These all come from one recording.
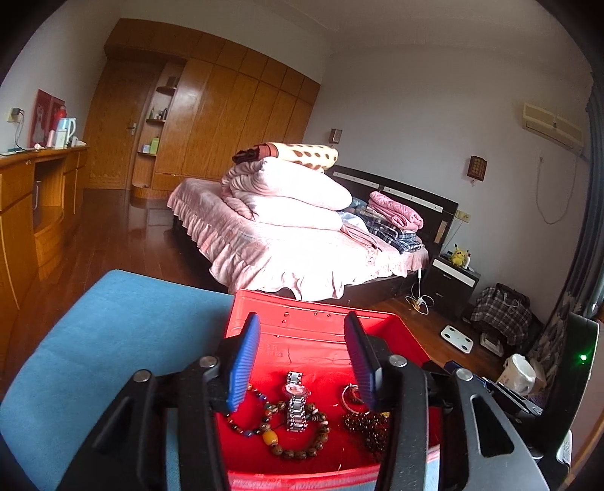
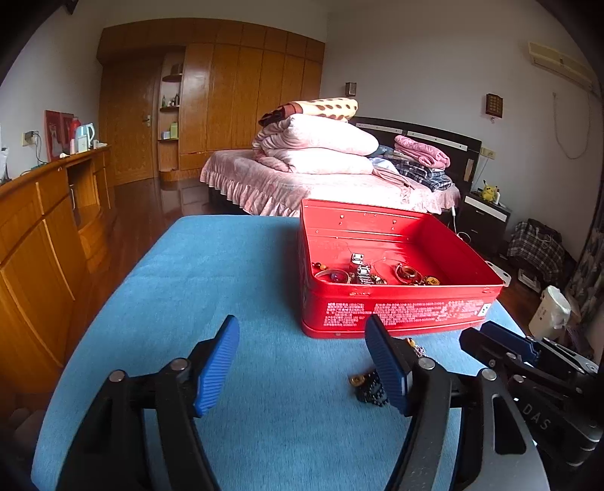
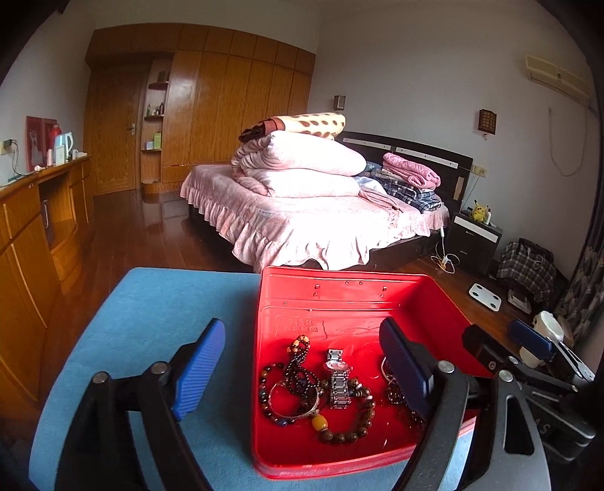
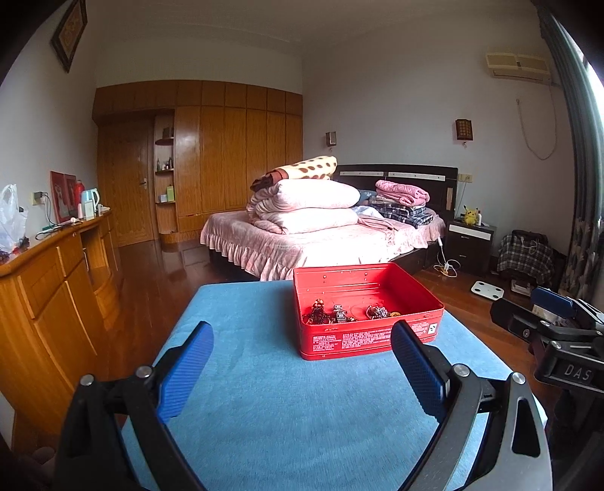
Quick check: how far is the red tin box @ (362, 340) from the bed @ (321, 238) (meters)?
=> 0.97 m
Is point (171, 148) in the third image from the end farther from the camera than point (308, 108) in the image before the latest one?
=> No
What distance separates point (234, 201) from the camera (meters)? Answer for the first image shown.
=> 1.16 m
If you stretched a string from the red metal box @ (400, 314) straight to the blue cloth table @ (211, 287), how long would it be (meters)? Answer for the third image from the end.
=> 0.21 m
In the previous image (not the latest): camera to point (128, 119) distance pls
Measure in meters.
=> 2.21 m
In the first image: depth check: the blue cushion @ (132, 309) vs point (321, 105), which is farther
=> Point (321, 105)
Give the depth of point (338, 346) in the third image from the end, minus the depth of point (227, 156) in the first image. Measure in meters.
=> -2.85 m
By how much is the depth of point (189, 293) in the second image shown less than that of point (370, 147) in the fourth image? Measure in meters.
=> 2.62 m
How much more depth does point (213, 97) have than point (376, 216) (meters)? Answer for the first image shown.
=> 0.69 m
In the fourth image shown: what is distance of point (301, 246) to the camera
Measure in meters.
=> 1.14 m
